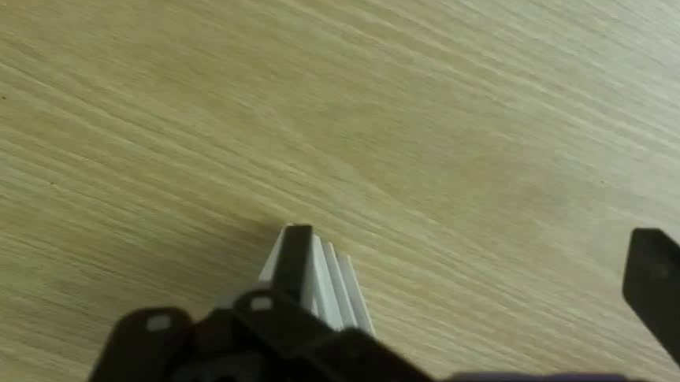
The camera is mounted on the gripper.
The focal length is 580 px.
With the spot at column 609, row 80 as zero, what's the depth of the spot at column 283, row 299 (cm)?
-16.1
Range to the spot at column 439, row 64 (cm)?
26.8
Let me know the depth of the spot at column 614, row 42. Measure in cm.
27.4
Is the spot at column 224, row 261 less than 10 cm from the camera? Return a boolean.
false
